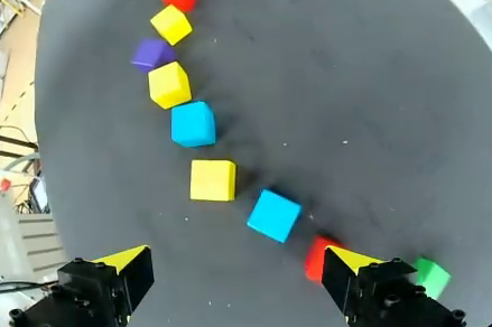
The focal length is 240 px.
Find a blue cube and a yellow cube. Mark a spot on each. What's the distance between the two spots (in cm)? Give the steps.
Blue cube: pixel (275, 214), depth ≈ 16.7 cm
Yellow cube: pixel (212, 175), depth ≈ 17.6 cm
Gap across the image ≈ 5.4 cm
Depth gap = 17.6 - 16.7 = 0.9 cm
Total distance = √(gap across the image² + depth gap²) = √(5.4² + 0.9²) = 5.5 cm
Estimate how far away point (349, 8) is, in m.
0.211
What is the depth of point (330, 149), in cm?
19.6
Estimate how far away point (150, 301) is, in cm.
20.2
